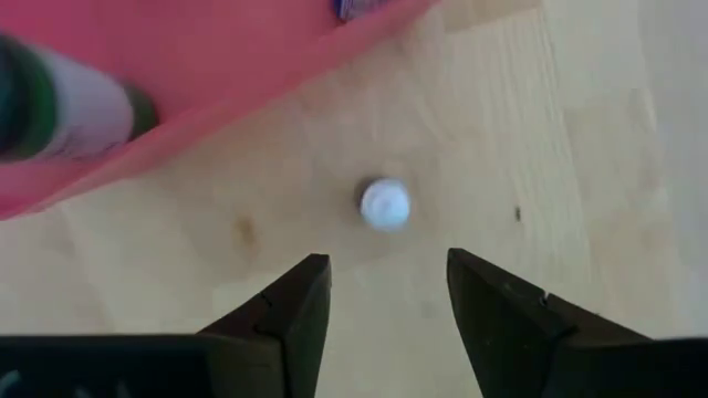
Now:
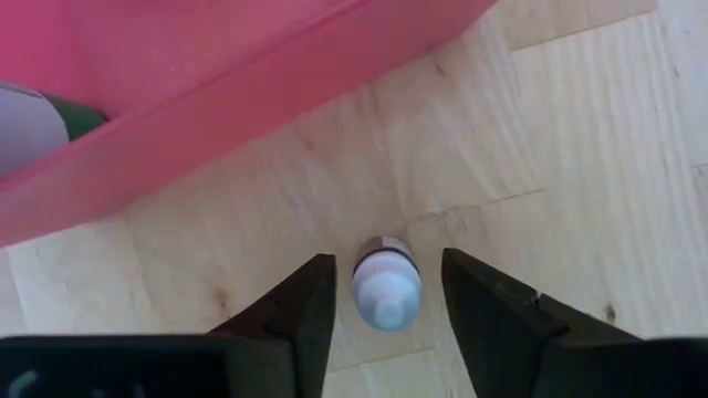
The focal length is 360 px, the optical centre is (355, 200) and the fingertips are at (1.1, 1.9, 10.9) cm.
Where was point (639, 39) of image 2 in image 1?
[531, 24]
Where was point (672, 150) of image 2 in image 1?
[551, 102]
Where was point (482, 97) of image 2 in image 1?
[430, 67]
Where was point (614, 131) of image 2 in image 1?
[516, 89]
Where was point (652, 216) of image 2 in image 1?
[541, 146]
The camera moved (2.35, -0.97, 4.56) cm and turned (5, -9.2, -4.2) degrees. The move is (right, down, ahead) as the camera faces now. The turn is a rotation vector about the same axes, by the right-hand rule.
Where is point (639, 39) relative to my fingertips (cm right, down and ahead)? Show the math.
Match in image 1: (531, 24)
Lens distortion: small
Corrected for the turn = (531, 24) rotated by (-5, 9.2, 4.2) degrees = (613, 62)
Parallax in x = 613 − 639 = -26 px
Pixels from centre = 613 − 355 = 258 px
Depth = (focal length × move right − pixels from centre × move ahead) / parallax = (360 × 2.35 − 258 × 4.56) / (-26) = (846 − 1176.48) / (-26) = -330.48 / (-26) = 12.7 cm
Right of the camera ≈ 10.2 cm
Down from the camera ≈ -5.8 cm
From the fingertips = (right, down, depth) − fingertips = (10.2, -5.8, 12.7) − (1.1, 1.9, 10.9) = (9.1, -7.7, 1.8) cm
Between the fingers? no
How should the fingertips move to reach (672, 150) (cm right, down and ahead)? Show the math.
Match in image 1: (551, 102)
Lens distortion: small
Corrected for the turn = (551, 102) rotated by (-5, 9.2, 4.2) degrees = (635, 144)
Parallax in x = 635 − 672 = -37 px
Pixels from centre = 635 − 355 = 280 px
Depth = (focal length × move right − pixels from centre × move ahead) / parallax = (360 × 2.35 − 280 × 4.56) / (-37) = (846 − 1276.8) / (-37) = -430.8 / (-37) = 11.6 cm
Right of the camera = (x − centre x) × depth / focal length = (672 − 355) × 11.6 / 360 = 10.2 cm
Down from the camera = (y − centre y) × depth / focal length = (150 − 200) × 11.6 / 360 = -1.6 cm
From the fingertips = (right, down, depth) − fingertips = (10.2, -1.6, 11.6) − (1.1, 1.9, 10.9) = (9.1, -3.5, 0.7) cm
Between the fingers? no
